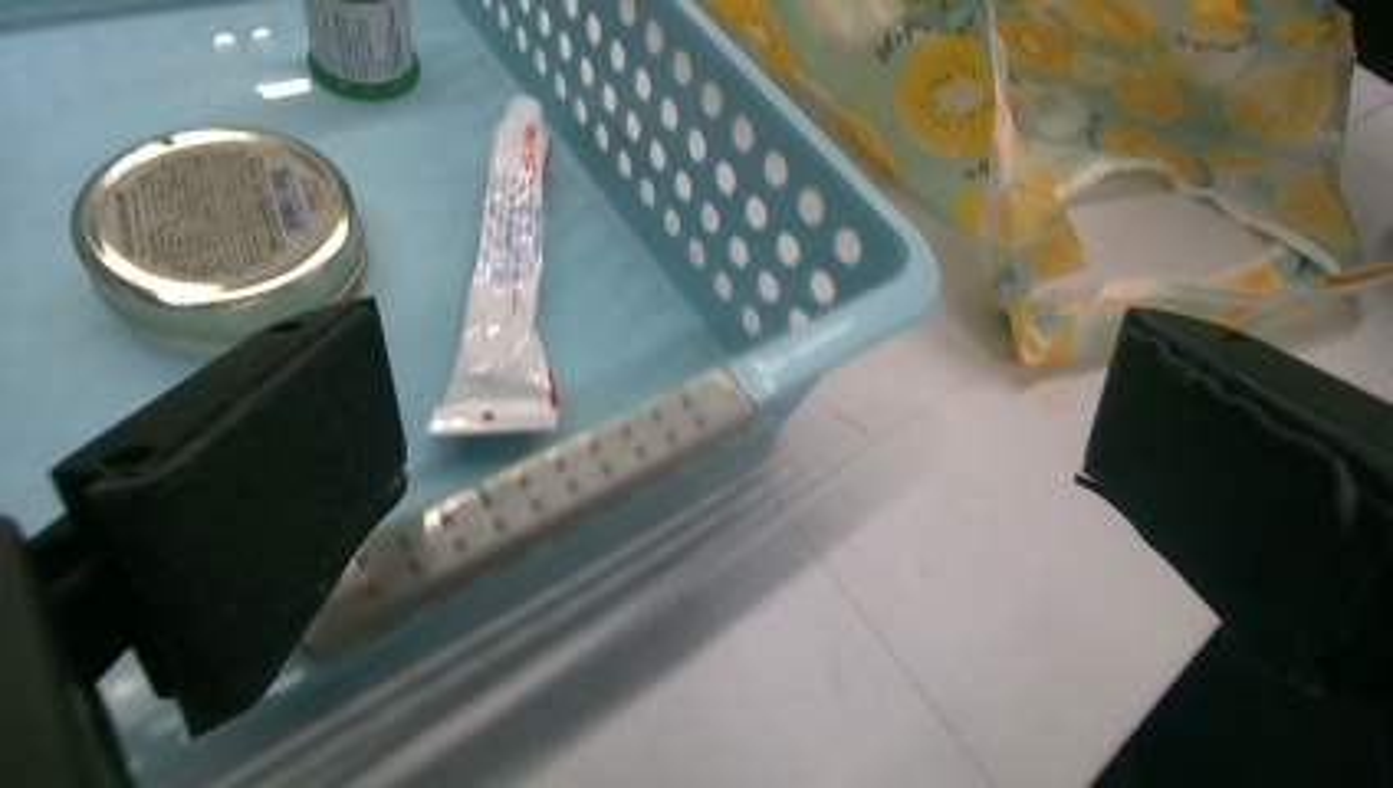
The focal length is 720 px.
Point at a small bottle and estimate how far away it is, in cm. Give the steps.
Location: (366, 64)
Edges: (310, 49), (412, 49)
Span in pixels = 412 - 310 = 102 px
Actual span ≈ 3.4 cm
Distance = focal length · actual span / span in pixels = 720 · 3.4 / 102 = 24.0 cm
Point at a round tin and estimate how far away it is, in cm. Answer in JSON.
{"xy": [218, 241], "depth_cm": 19.2}
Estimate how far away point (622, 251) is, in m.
0.251
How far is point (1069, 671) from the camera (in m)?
0.208
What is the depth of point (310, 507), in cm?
7.0
